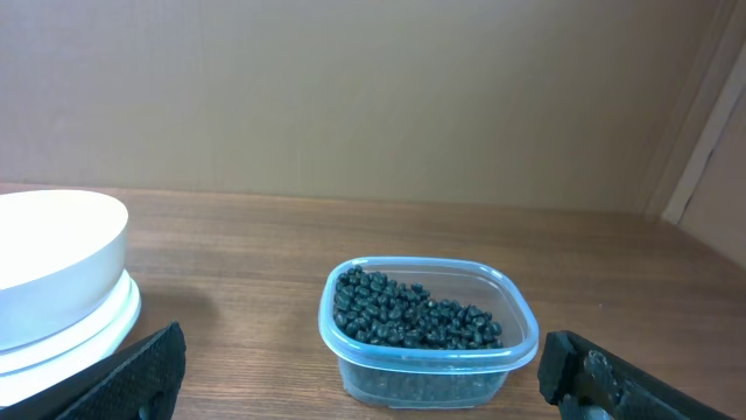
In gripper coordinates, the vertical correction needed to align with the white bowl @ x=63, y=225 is 9.2 cm down.
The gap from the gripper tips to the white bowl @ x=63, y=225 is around 39.4 cm.
